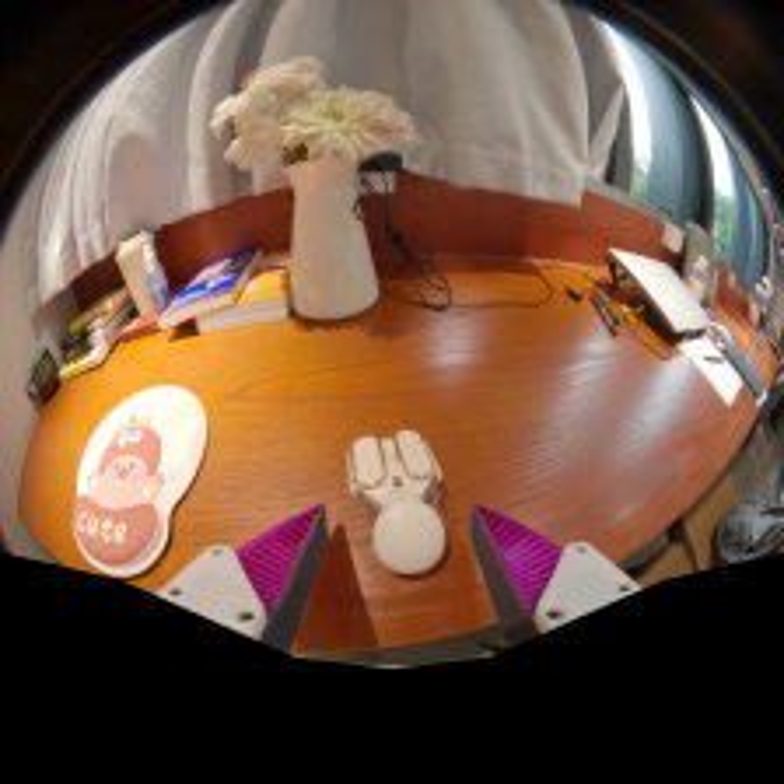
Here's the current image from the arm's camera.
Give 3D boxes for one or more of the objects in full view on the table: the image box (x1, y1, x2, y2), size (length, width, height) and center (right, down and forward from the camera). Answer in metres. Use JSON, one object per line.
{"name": "white paw-shaped device", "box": [346, 430, 444, 574], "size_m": [0.100, 0.060, 0.040], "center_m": [0.005, 0.075, 0.199]}

